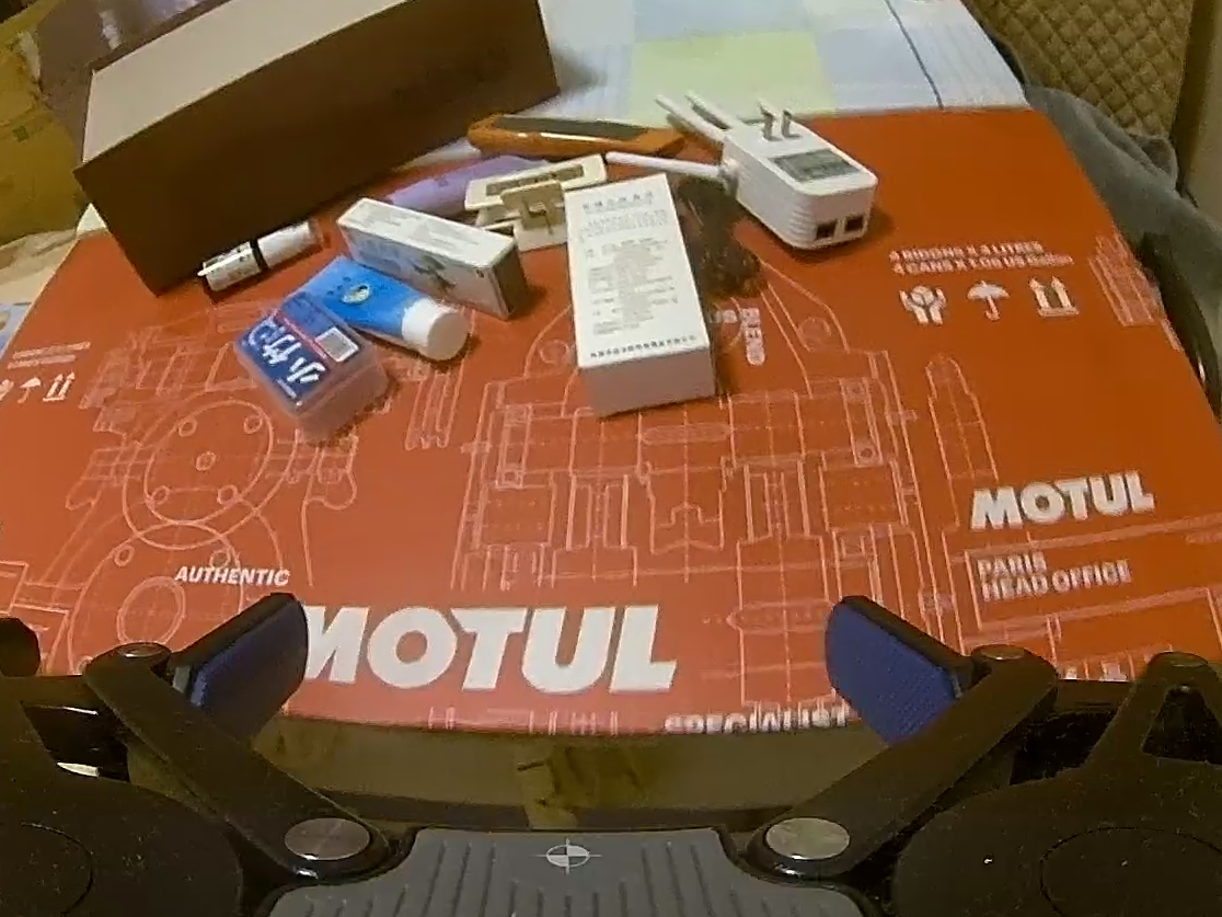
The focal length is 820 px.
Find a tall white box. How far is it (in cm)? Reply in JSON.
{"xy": [644, 347], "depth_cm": 36.2}
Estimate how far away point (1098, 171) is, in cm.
66.6
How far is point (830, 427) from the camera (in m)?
0.356
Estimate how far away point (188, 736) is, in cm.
7.0
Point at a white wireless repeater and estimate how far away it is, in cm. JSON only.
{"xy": [784, 174], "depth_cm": 41.0}
